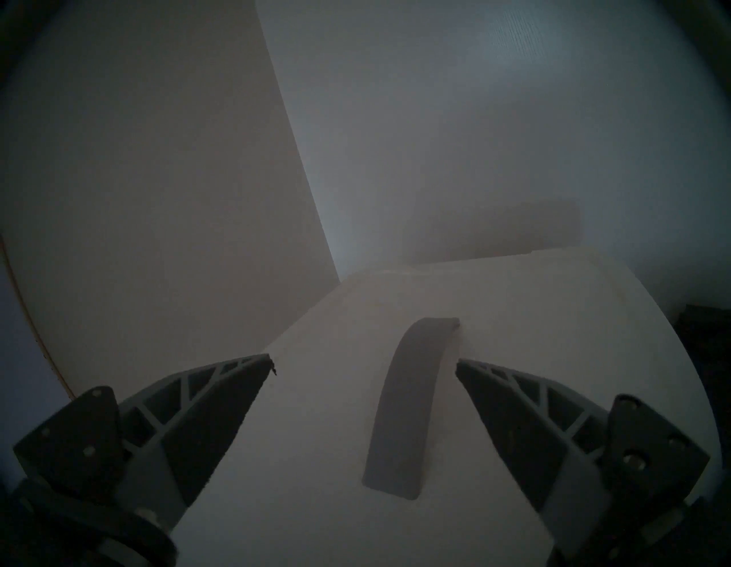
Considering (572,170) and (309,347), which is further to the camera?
(572,170)

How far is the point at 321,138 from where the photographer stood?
532mm

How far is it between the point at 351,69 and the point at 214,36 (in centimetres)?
24.9

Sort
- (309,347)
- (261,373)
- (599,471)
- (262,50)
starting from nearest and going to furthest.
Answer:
(599,471), (261,373), (309,347), (262,50)

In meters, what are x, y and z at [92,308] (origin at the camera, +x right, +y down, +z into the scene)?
(-0.314, 0.031, 0.269)

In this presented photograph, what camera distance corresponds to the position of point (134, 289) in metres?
0.312

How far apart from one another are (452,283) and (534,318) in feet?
0.296

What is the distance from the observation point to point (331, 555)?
0.353ft

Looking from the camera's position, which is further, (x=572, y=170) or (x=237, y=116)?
(x=237, y=116)

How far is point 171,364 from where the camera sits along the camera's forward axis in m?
0.348

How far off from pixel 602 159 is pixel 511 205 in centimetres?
14.8

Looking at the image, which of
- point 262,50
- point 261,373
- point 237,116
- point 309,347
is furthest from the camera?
point 262,50

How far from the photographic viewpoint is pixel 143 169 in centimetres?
32.0

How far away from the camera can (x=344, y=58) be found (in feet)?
1.445

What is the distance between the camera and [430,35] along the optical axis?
36.7cm

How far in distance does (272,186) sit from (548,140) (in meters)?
0.462

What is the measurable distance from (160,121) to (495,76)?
1.581ft

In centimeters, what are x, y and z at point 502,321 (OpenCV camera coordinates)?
(10.4, 2.9, 20.3)

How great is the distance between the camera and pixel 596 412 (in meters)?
0.059

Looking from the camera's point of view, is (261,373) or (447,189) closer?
(261,373)

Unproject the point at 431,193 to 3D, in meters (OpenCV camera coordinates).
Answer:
(0.119, -0.155, 0.482)

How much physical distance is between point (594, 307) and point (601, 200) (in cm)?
29.1

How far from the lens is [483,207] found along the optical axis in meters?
0.450
